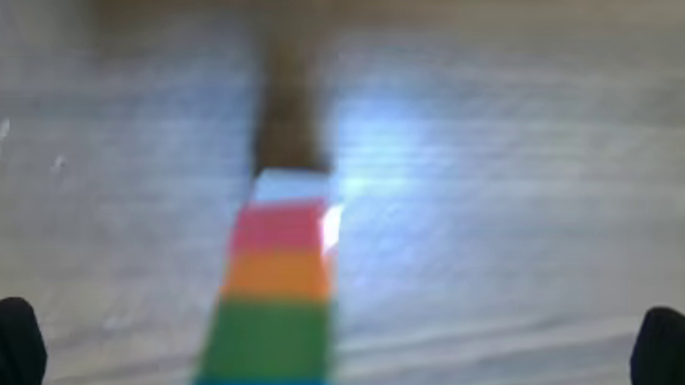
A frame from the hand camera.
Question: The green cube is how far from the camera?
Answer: 4.8 inches

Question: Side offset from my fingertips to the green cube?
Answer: 0.5 inches to the left

